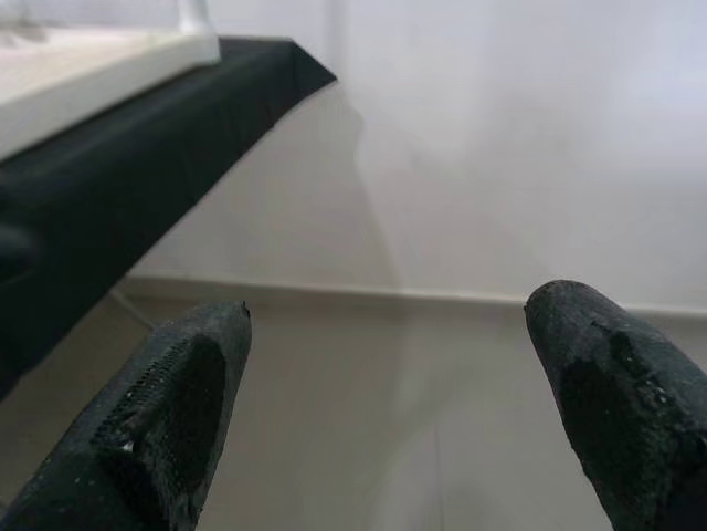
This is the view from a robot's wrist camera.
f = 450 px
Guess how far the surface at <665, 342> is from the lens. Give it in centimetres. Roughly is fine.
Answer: 7
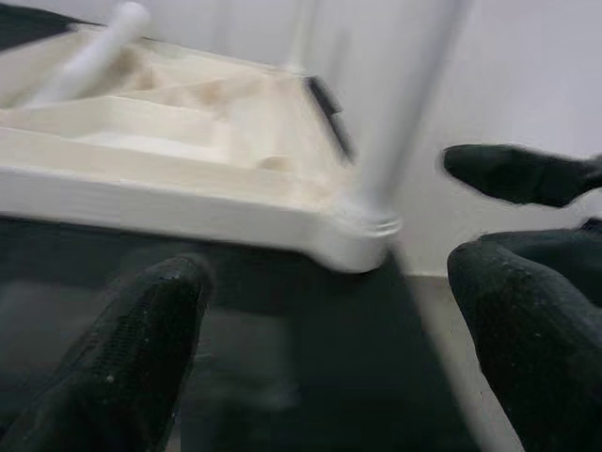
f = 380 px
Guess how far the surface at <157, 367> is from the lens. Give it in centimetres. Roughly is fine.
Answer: 7
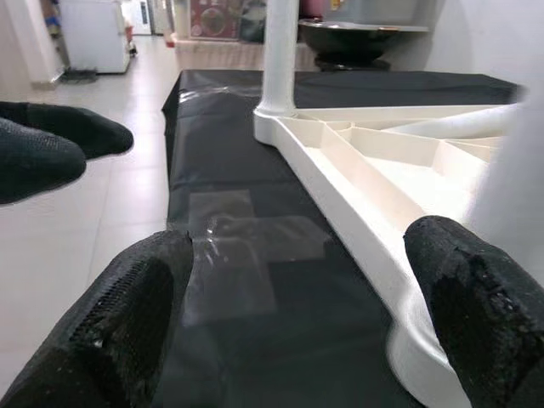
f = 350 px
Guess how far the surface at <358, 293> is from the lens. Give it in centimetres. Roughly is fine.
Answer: 22
